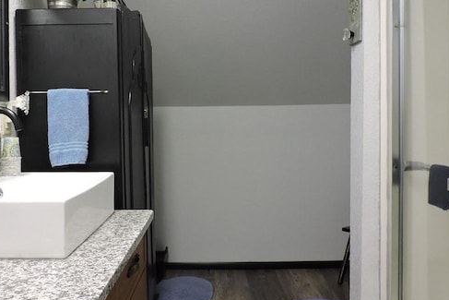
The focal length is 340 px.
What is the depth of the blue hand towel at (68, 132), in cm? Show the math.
Endpoints: (67, 88), (68, 165)
True span ≈ 31.2 cm
Apparent span = √((68 - 67)² + (165 - 88)²) = 77 px
Depth = focal length · true span / apparent span = 340 · 31.2 / 77 = 137.8 cm
